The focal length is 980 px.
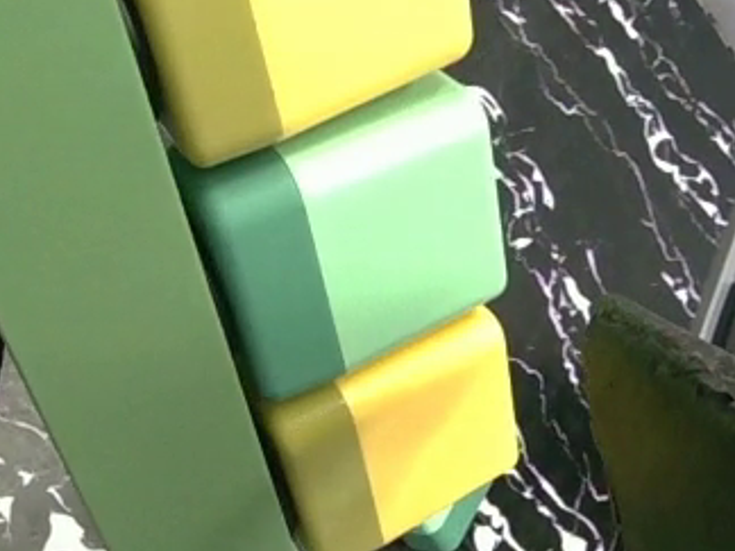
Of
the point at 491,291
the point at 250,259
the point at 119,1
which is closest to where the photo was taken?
the point at 119,1

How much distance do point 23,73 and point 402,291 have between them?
0.067m

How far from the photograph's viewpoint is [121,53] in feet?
0.353

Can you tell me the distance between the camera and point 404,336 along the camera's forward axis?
0.156 metres

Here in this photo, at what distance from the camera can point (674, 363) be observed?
116 mm

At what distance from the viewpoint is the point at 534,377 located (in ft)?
1.549

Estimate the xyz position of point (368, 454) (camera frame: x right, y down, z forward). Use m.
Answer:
(0.000, 0.030, 0.170)

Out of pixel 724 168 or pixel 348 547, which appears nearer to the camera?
pixel 348 547

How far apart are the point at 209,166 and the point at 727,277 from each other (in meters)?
0.533

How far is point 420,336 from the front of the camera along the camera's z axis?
0.165m

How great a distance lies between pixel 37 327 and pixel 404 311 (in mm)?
57

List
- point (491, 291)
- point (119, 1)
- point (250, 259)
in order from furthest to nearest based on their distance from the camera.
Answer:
point (491, 291), point (250, 259), point (119, 1)

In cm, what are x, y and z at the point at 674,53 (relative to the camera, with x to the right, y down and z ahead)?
(18.6, -13.5, 59.8)

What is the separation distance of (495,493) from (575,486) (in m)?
0.056

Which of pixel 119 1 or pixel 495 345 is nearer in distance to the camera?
pixel 119 1

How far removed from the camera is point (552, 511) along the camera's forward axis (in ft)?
1.539

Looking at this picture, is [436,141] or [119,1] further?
[436,141]

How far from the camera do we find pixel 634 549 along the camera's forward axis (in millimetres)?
133

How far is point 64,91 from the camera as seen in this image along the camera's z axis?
107mm

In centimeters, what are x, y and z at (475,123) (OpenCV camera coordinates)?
(1.5, -2.2, 14.2)

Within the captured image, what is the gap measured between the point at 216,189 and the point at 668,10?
0.534 metres

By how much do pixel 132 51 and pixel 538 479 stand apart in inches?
15.34

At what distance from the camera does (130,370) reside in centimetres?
13.1
